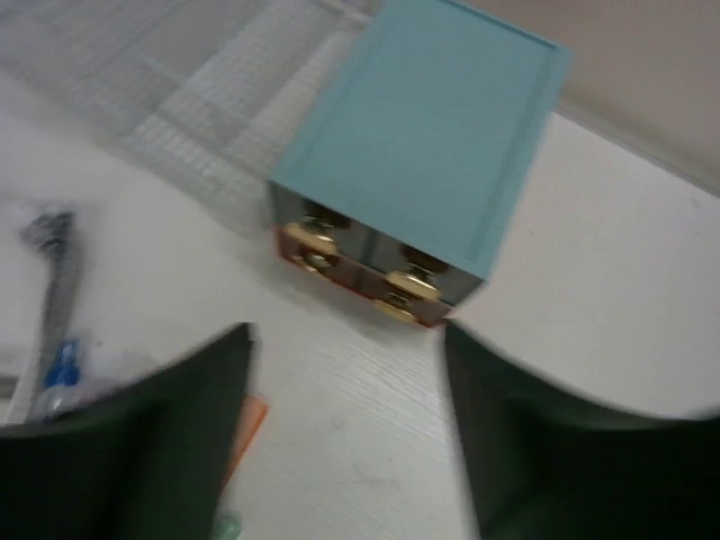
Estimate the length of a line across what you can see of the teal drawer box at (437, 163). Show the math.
Actual size ≈ 16.0 cm
Opposite edges: (311, 109), (517, 198)
Size in the image = √((517 - 311)² + (198 - 109)²) = 224 px
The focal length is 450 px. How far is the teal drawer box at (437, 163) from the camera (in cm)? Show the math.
Distance from the camera = focal length × actual size / size in the image = 450 × 16.0 / 224 = 32.1 cm
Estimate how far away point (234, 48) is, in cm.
52.1
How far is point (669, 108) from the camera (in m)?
0.496
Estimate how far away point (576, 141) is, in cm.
53.1
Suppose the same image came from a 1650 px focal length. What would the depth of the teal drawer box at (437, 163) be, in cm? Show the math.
Distance from the camera = focal length × actual size / size in the image = 1650 × 16.0 / 224 = 117.9 cm
